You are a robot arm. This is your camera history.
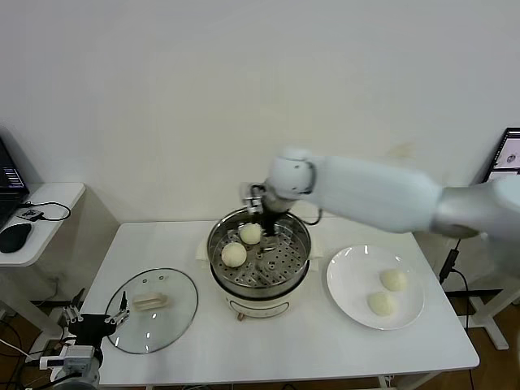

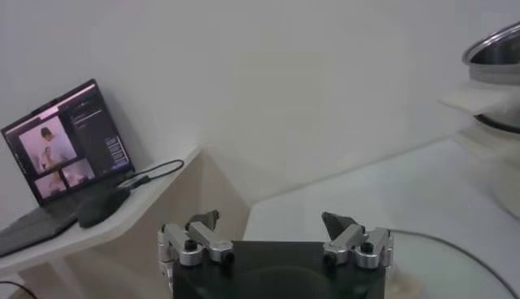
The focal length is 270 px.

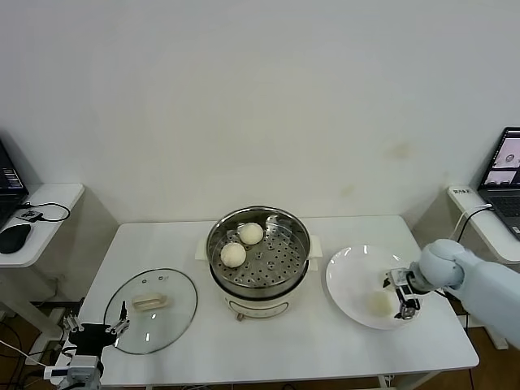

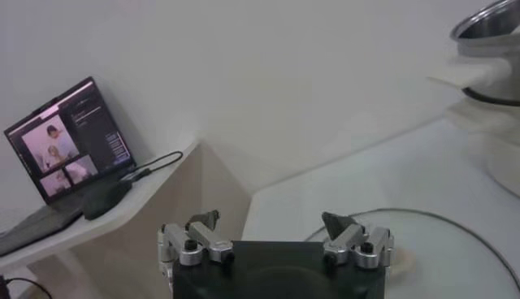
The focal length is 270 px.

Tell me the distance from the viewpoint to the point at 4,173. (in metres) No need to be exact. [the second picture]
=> 0.83 meters
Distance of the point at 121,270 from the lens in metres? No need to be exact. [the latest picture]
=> 0.95 meters
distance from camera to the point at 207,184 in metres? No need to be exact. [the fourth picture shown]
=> 0.77 meters
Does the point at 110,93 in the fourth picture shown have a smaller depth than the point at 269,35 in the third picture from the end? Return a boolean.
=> False
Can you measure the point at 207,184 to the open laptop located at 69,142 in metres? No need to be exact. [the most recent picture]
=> 0.40 meters
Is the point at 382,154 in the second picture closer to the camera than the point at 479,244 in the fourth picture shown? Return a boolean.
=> False
